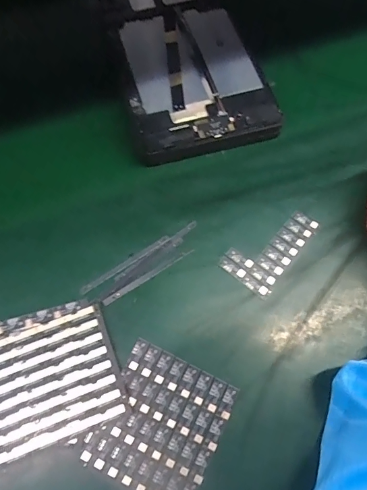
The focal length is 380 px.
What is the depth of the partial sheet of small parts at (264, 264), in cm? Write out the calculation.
Opposite edges: (300, 212), (246, 287)
Physical size ≈ 8.7 cm
Size in the image = sqrt((300 - 246)^2 + (287 - 212)^2) = 92 px
Depth = focal length * physical size / size in the image = 380 * 8.7 / 92 = 35.9 cm
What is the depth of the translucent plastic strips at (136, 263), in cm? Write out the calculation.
Opposite edges: (82, 296), (196, 226)
Physical size ≈ 12.4 cm
Size in the image = sqrt((196 - 82)^2 + (296 - 226)^2) = 134 px
Depth = focal length * physical size / size in the image = 380 * 12.4 / 134 = 35.2 cm
